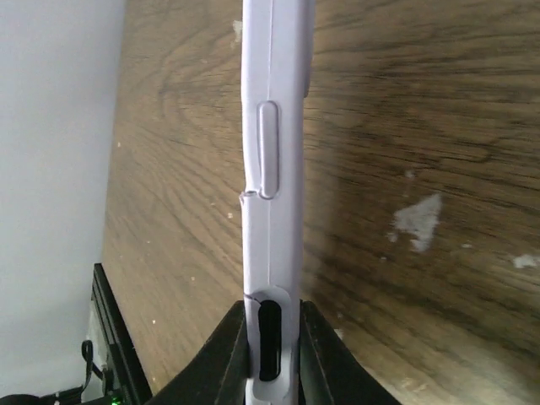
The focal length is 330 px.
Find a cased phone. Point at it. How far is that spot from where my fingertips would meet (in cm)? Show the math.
Where the fingertips would meet: pixel (273, 321), depth: about 9.5 cm
Cased phone: pixel (274, 152), depth: about 6.2 cm
Ahead = object depth - fingertip depth = 6.2 - 9.5 = -3.3 cm
Right of the fingertips: about 0.0 cm
Down from the fingertips: about -4.4 cm
Distance = sqrt(ahead^2 + right^2 + down^2) = sqrt((-3.3)^2 + 0.0^2 + (-4.4)^2) = 5.5 cm
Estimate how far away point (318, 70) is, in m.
0.147
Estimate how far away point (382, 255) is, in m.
0.118
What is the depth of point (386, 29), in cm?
11.9
